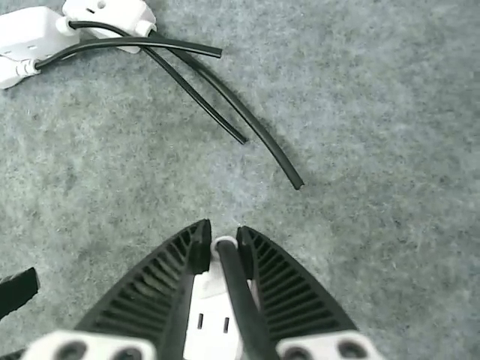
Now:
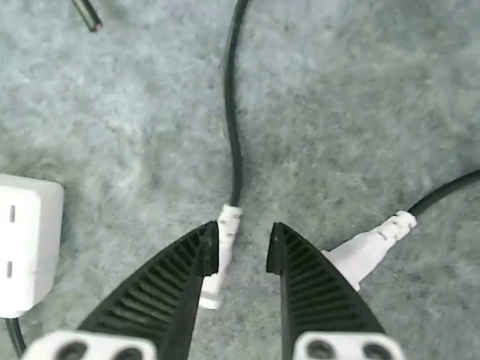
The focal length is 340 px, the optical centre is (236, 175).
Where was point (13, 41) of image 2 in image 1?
[231, 197]
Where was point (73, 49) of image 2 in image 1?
[274, 201]
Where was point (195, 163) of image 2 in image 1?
[372, 290]
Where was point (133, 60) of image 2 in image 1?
[318, 207]
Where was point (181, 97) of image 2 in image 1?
[357, 234]
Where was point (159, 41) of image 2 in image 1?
[338, 194]
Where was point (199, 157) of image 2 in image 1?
[375, 284]
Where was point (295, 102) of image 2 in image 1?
[457, 237]
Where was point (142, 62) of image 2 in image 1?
[325, 209]
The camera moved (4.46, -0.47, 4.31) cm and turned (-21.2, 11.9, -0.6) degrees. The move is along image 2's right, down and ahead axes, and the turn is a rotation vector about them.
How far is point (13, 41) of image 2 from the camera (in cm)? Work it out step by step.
Same point in image 1: (231, 197)
Lens distortion: small
Without the rotation = (231, 197) rotated by (21.2, -11.9, 0.6) degrees = (157, 66)
Shift in x = 157 - 13 = 144 px
Pixels from centre = 157 - 236 = -79 px
Depth = (focal length * move right - pixels from centre * move ahead) / shift = (340 * 4.46 - (-79) * 4.31) / 144 = (1516.4 - (-340.49)) / 144 = 1856.89 / 144 = 12.9 cm
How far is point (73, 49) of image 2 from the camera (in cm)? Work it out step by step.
Same point in image 1: (274, 201)
Lens distortion: small
Without the rotation = (274, 201) rotated by (21.2, -11.9, 0.6) degrees = (203, 72)
Shift in x = 203 - 73 = 130 px
Pixels from centre = 203 - 236 = -33 px
Depth = (focal length * move right - pixels from centre * move ahead) / shift = (340 * 4.46 - (-33) * 4.31) / 130 = (1516.4 - (-142.23)) / 130 = 1658.63 / 130 = 12.8 cm
